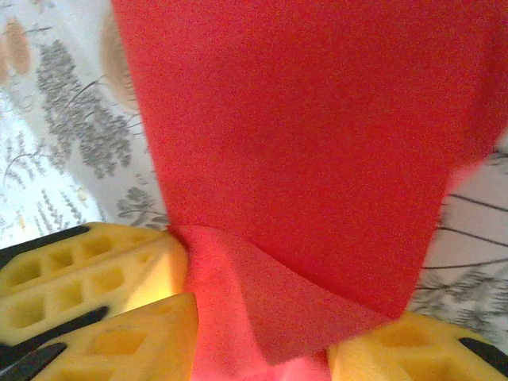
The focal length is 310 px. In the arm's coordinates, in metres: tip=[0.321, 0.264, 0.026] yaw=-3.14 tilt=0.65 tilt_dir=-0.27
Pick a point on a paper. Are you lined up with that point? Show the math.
Paper: at (302, 309)
Going straight down, the gripper lands at: (269, 300)
Error right in the picture ≈ 0.012 m
Error up in the picture ≈ 0.001 m
Picture right, in the arm's axes = (cos(yaw), sin(yaw)) = (cos(-3.14), sin(-3.14)) = (-1.000, -0.002)
Picture up, in the arm's axes = (-sin(yaw), cos(yaw)) = (0.002, -1.000)
Move = error right · picture right + error up · picture up = 0.012 · (-1.000, -0.002) + 0.001 · (0.002, -1.000) = (-0.012, -0.001) m
Goal = tip + move = (0.321, 0.264) + (-0.012, -0.001) = (0.309, 0.263) m
Distance to move = √((-0.012)² + (-0.001)²) = 0.012 m
Lined up (within 0.02 m)? 0.012 < 0.02, so yes
